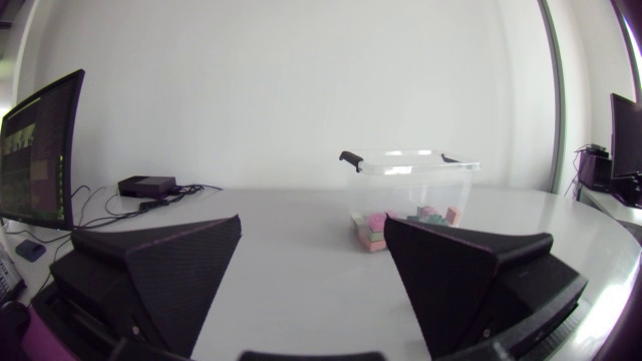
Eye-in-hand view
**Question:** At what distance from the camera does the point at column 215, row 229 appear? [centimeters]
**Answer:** 7.8 cm.

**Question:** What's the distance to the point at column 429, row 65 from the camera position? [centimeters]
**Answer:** 72.8 cm.

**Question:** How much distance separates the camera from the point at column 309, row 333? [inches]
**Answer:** 8.9 in.

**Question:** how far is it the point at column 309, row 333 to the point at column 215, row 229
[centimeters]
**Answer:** 24.0 cm.

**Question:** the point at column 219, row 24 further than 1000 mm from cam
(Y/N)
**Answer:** N.

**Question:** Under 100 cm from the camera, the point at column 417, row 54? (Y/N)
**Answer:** Y.

